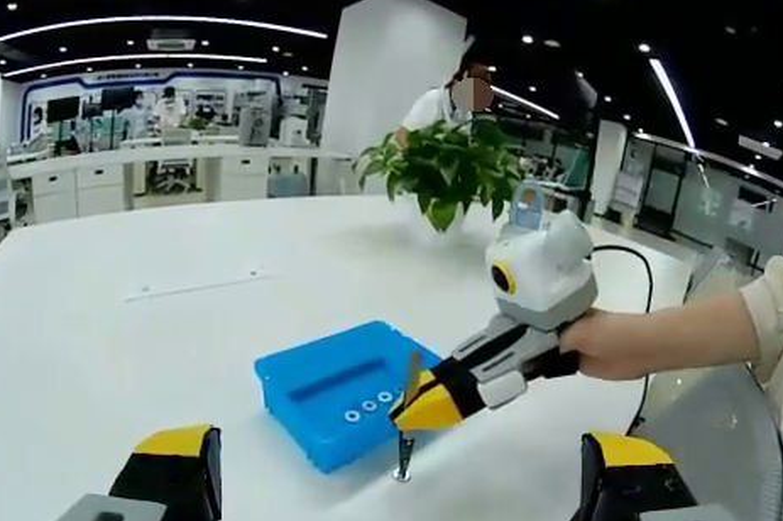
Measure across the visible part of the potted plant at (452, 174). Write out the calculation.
Physical size ≈ 32.3 cm
Edges: (385, 190), (517, 159)
Size in the image = √((517 - 385)² + (190 - 159)²) = 136 px
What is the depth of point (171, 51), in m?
3.84
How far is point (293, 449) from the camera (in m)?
0.28
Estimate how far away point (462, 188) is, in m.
0.76
